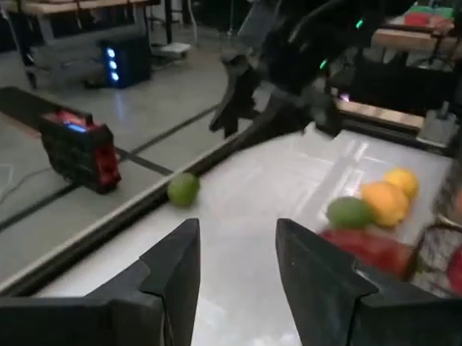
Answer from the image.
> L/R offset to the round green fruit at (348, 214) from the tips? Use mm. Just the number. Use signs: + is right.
175
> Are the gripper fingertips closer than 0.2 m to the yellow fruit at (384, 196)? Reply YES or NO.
NO
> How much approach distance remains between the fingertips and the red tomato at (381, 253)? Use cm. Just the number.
22.0
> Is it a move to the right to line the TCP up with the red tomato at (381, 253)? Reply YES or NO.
YES
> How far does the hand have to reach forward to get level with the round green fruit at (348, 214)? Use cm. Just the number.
28.6
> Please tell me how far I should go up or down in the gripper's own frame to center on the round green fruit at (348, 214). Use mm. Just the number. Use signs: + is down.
132
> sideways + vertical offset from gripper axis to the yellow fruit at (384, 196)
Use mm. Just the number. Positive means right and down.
(227, 114)
